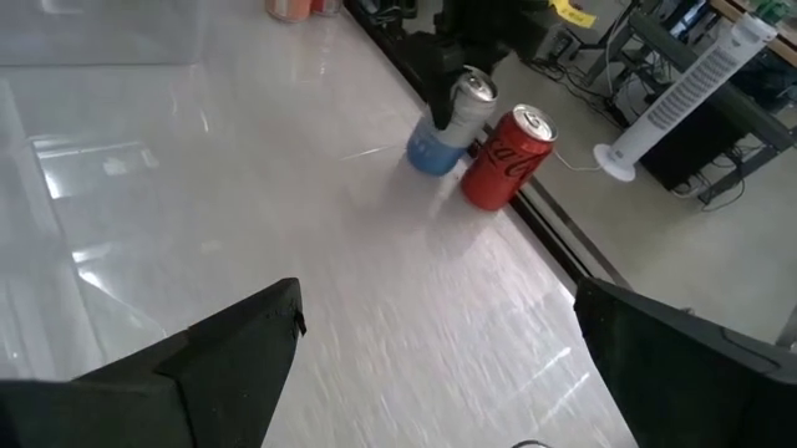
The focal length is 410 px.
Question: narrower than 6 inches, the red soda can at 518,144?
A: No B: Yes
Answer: B

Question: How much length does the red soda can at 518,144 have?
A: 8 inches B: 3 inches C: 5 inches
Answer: C

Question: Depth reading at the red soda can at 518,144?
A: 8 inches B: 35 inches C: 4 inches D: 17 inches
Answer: D

